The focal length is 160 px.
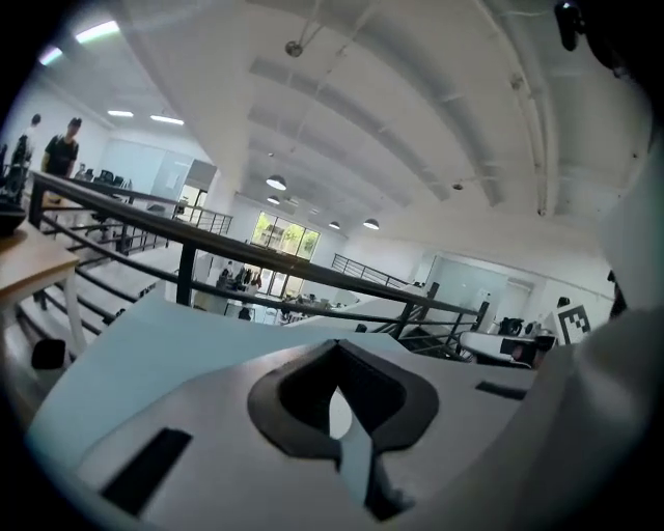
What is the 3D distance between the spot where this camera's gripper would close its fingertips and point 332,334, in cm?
67.0

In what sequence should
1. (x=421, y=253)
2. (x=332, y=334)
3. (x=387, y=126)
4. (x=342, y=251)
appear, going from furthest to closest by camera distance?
(x=342, y=251), (x=421, y=253), (x=387, y=126), (x=332, y=334)

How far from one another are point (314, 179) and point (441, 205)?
14.625 feet

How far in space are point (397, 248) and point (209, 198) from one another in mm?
6395

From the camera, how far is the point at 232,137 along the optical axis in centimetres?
288.2

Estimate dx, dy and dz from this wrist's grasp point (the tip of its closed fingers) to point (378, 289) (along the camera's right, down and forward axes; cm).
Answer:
(26.4, 10.2, 82.3)

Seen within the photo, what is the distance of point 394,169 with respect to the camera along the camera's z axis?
3669 mm

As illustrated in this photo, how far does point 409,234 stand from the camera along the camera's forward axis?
5012 millimetres

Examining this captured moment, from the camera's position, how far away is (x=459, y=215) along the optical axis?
12.299 ft

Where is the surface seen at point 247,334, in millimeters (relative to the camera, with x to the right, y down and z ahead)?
(-298, 243, 479)

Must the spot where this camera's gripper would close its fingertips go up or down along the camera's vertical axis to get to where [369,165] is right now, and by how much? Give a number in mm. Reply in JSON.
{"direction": "up", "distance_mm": 2800}

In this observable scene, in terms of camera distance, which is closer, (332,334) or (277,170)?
(332,334)

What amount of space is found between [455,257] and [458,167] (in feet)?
11.372

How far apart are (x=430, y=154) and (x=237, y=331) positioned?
4151 mm

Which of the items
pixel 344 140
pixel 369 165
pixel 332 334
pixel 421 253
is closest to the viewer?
pixel 332 334

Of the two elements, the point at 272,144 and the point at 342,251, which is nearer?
the point at 272,144

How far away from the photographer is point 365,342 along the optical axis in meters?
0.728

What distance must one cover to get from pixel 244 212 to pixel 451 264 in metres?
8.659

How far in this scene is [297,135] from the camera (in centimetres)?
339.3

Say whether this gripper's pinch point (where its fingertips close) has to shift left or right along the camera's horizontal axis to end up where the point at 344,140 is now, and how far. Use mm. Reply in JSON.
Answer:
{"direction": "right", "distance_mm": 267}

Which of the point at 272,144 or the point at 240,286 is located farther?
the point at 240,286

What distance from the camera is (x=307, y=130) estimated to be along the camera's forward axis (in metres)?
3.150

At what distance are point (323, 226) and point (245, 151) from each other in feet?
14.489

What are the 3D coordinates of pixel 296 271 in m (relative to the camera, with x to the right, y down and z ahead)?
(-0.168, 0.031, 0.698)

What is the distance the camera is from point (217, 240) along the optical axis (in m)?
0.540

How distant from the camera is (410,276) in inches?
190.03

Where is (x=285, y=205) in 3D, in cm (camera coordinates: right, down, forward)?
(-204.7, -252.0, 636.8)
